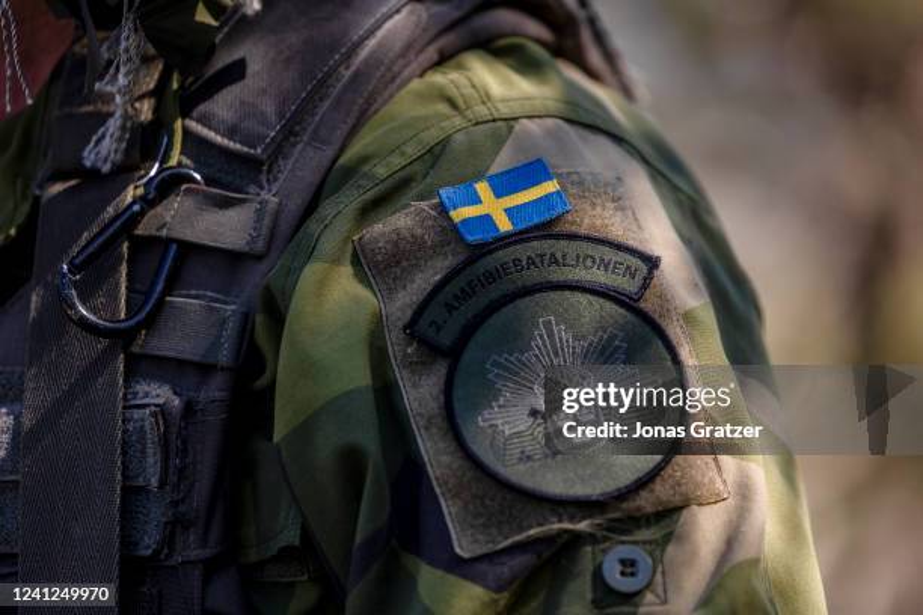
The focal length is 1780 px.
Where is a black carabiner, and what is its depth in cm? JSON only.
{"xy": [109, 240], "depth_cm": 64.9}
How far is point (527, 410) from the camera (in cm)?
58.8
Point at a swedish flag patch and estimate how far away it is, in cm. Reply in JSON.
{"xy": [504, 202], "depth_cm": 61.7}
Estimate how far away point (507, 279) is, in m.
0.600
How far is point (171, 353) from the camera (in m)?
0.641
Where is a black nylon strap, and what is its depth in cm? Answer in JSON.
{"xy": [74, 404], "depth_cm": 64.2}
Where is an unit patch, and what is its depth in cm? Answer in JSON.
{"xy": [525, 359], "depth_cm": 59.0}
